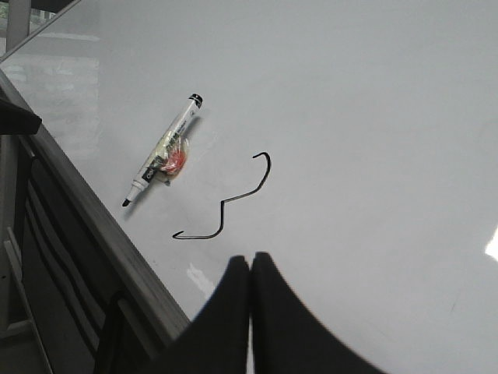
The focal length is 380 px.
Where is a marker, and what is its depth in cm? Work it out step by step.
Location: (158, 157)
Opposite edges: (126, 206), (198, 96)
Size in pixels = √((198 − 126)² + (206 − 96)²) = 131 px
Physical size ≈ 13.5 cm
Distance = focal length × physical size ÷ size in pixels = 380 × 13.5 ÷ 131 = 39.2 cm
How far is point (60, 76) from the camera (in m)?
0.631
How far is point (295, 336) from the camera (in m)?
0.071
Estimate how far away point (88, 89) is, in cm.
56.8
